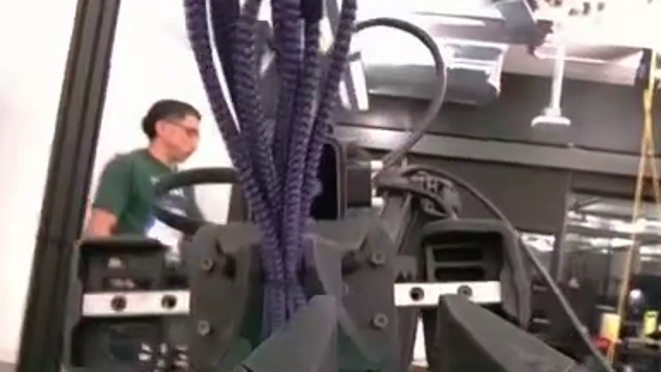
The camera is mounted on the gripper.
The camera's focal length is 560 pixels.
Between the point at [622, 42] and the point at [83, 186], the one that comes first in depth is the point at [83, 186].
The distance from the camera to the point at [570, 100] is three hundred ninety-two centimetres.
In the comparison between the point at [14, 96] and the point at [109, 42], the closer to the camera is the point at [109, 42].
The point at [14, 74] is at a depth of three hundred eighty-three centimetres.
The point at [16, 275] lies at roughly three hundred sixty-six centimetres from the camera.
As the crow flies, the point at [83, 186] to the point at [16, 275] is three hundred sixty centimetres.
